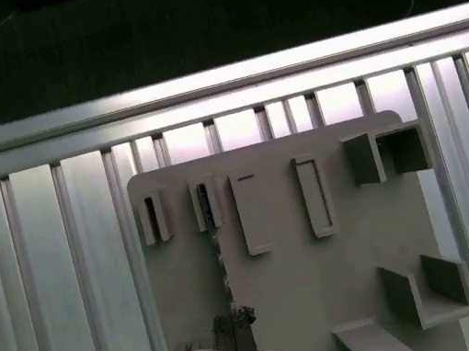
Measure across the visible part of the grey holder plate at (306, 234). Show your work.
True size ≈ 20.5 cm
Edges: (159, 310), (435, 240)
Size in pixels = √((435 − 159)² + (310 − 240)²) = 285 px
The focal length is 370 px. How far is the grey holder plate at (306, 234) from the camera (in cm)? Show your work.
Distance from the camera = focal length × true size ÷ size in pixels = 370 × 20.5 ÷ 285 = 26.6 cm
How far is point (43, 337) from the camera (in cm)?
26.3
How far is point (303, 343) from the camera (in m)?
0.258
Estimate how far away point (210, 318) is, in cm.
25.9
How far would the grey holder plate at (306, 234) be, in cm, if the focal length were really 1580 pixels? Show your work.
Distance from the camera = focal length × true size ÷ size in pixels = 1580 × 20.5 ÷ 285 = 113.6 cm
